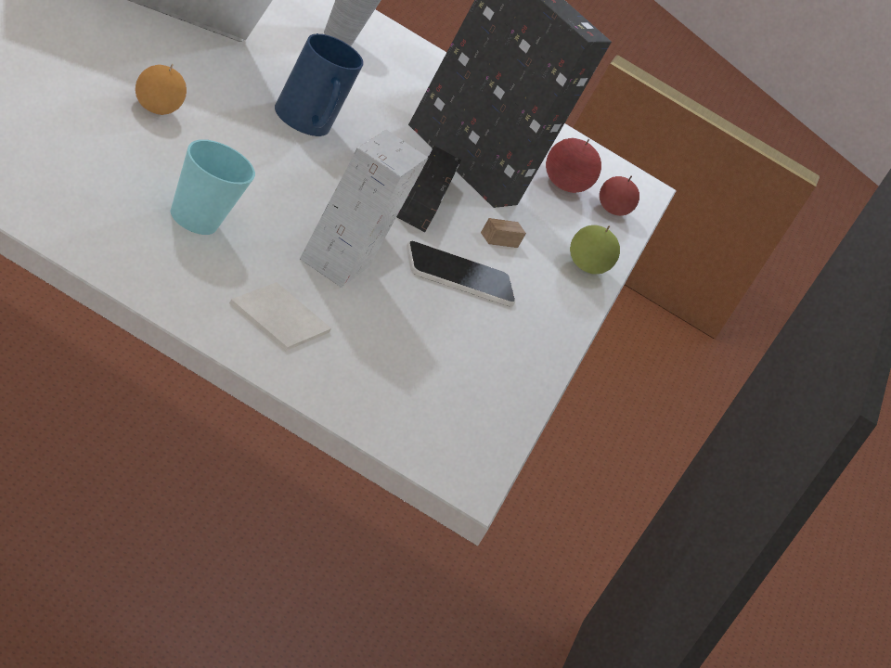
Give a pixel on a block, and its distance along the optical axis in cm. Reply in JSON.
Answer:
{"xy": [503, 233], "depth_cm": 292.6}

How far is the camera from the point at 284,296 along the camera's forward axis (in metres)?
2.566

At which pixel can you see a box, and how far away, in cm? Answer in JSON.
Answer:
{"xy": [429, 189], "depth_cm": 289.3}

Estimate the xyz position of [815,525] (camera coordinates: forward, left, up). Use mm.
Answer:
(4395, -769, -399)

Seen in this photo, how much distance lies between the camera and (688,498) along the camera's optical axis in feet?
10.764

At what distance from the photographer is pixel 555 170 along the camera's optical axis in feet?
10.287

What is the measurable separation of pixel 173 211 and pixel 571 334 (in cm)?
57.4

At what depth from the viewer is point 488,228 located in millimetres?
2930

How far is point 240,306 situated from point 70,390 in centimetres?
118.0

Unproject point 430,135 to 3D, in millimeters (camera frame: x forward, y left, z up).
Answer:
(3083, 22, 289)

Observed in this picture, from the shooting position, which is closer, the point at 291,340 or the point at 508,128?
the point at 291,340

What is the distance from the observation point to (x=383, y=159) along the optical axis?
258.5 cm

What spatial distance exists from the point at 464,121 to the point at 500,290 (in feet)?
1.092

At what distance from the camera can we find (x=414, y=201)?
9.355 feet

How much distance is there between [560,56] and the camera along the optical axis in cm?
291.3

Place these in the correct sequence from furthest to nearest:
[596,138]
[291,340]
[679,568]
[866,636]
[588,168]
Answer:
1. [596,138]
2. [866,636]
3. [588,168]
4. [679,568]
5. [291,340]

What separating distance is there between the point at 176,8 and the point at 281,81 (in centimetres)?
18.1

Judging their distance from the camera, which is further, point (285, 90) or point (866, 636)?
point (866, 636)

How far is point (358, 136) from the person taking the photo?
300.6 centimetres
